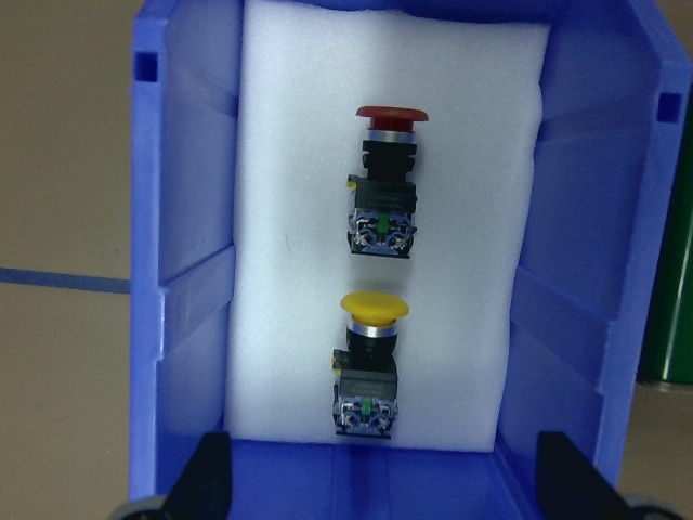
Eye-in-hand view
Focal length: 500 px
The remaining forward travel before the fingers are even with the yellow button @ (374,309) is 12.3 centimeters.
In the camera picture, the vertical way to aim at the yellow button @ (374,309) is up.
